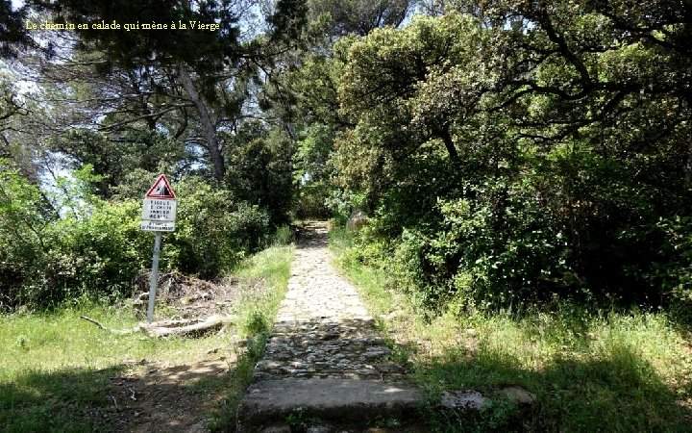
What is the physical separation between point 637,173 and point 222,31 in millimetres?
6702

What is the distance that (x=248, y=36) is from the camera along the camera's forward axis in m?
12.8

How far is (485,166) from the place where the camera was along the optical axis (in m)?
7.25

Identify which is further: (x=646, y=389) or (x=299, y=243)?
(x=299, y=243)

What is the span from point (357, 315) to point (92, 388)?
3580 millimetres

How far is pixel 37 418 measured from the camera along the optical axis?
3.25 m

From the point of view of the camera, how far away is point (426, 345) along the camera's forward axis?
15.8ft

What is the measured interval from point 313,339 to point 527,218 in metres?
3.40

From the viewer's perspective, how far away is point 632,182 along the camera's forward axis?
19.8 ft

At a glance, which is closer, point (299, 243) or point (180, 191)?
point (180, 191)

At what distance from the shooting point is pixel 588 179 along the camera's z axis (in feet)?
19.0

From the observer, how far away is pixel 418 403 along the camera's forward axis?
127 inches

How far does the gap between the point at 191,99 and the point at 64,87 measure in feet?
17.8

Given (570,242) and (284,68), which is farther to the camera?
(284,68)

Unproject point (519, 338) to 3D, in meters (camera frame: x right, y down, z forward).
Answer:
(2.00, 1.40, 4.54)

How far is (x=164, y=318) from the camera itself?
21.1ft

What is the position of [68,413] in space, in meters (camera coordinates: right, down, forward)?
(-2.41, 1.71, 3.42)

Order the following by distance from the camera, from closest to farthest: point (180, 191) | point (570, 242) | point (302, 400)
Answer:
point (302, 400) < point (570, 242) < point (180, 191)

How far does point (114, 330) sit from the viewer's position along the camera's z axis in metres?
5.73

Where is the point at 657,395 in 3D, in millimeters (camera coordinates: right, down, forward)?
(2585, 1486, 3260)

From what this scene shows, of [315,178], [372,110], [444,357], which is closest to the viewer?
[444,357]

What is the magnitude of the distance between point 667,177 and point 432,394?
597 cm

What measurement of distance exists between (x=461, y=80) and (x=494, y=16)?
0.97 metres
